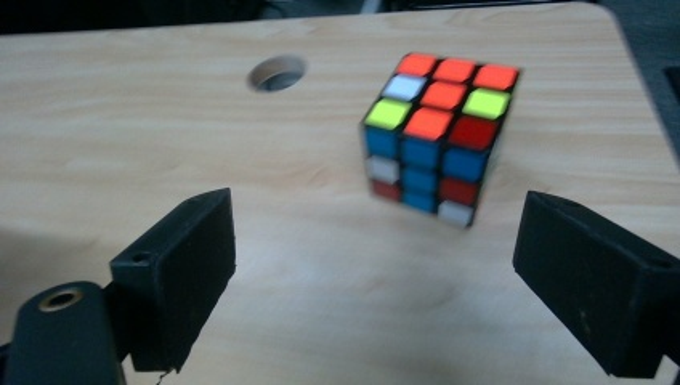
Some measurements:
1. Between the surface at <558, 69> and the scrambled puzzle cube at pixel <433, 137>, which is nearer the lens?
The scrambled puzzle cube at pixel <433, 137>
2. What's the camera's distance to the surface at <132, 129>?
~27.6 centimetres
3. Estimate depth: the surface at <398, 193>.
~18.4 centimetres
